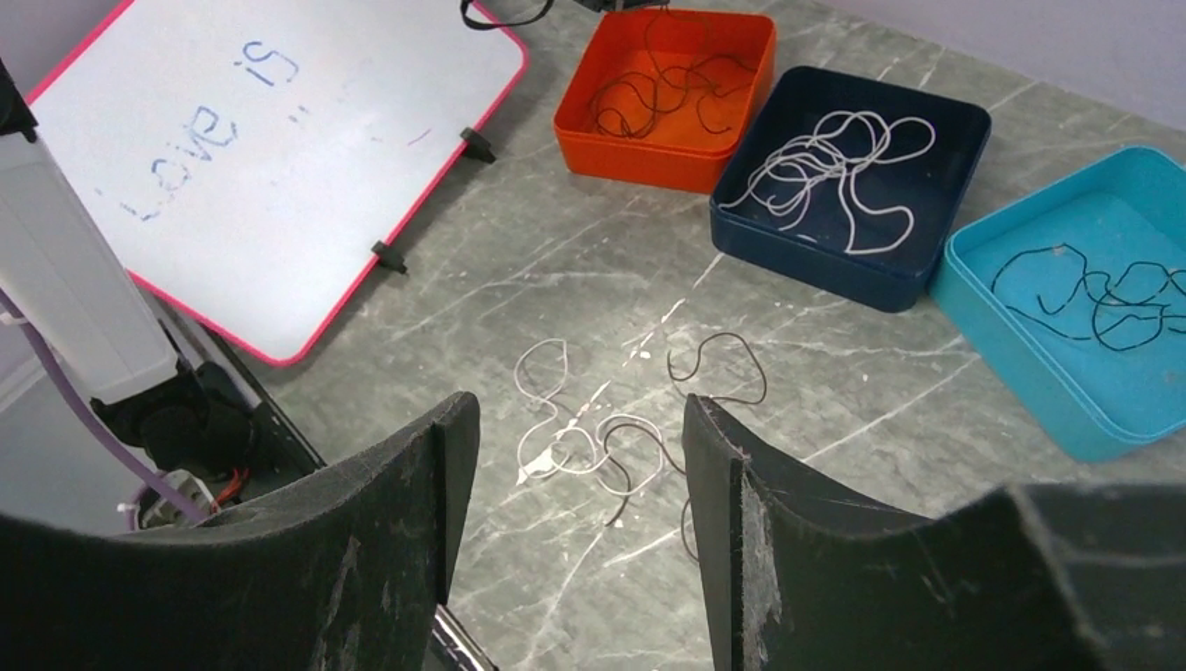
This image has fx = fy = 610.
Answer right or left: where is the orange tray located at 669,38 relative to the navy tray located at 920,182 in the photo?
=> Left
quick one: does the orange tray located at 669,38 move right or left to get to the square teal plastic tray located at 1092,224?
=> Right
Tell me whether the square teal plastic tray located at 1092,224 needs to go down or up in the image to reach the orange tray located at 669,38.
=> Up
